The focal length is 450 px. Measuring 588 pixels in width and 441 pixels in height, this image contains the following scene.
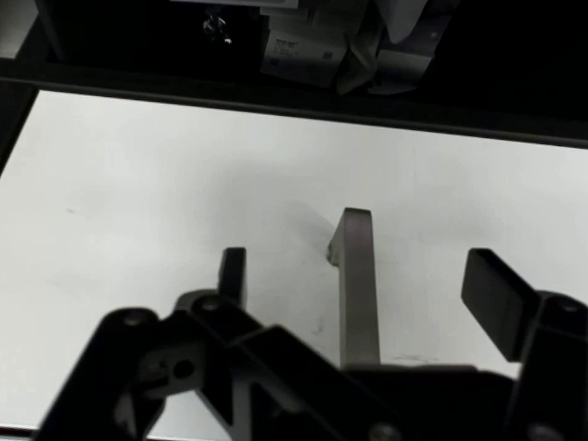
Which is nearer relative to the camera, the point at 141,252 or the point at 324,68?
the point at 141,252

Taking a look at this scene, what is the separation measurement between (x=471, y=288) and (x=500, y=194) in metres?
0.099

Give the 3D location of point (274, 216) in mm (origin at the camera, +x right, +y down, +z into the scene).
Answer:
(-10, -2, 219)

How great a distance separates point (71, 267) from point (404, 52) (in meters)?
0.492

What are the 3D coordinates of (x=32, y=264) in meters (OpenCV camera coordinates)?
(-0.114, 0.019, 0.192)

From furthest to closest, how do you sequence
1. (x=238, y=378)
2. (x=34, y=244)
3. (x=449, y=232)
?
1. (x=449, y=232)
2. (x=34, y=244)
3. (x=238, y=378)

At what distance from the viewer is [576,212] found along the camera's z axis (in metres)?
0.240

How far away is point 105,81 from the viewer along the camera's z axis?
244 mm

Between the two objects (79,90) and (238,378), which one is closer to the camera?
(238,378)

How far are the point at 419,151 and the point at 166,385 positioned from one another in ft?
0.613

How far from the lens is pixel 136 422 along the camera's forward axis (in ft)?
0.294

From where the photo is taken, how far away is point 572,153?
0.852ft

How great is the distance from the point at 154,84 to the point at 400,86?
1.384ft

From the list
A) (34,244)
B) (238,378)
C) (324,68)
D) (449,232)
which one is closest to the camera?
(238,378)

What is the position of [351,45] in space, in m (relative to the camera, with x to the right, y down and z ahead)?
(0.061, -0.187, 0.483)

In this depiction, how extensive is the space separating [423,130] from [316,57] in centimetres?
29.9

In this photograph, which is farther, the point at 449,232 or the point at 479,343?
the point at 449,232

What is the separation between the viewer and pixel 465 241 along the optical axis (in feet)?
0.737

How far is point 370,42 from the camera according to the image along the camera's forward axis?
489 mm

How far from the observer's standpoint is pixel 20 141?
223 mm

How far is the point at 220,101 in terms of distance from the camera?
246 millimetres

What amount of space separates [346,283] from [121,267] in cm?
9.9

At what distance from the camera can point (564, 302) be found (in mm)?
122
